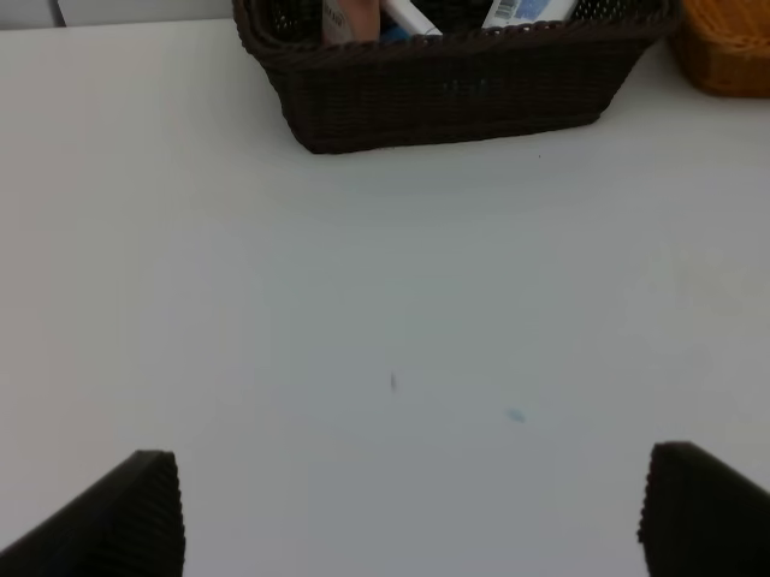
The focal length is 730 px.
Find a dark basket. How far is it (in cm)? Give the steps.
Location: (457, 97)
Endpoints: (268, 76), (626, 76)
Size in the image = 626 - 268 = 358 px
Real size ≈ 23.5 cm
Distance = focal length * real size / size in the image = 730 * 23.5 / 358 = 47.9 cm
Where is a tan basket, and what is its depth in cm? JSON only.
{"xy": [727, 54], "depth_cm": 51.9}
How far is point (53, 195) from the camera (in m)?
0.478
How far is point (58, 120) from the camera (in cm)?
52.5
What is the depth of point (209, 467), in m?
0.363
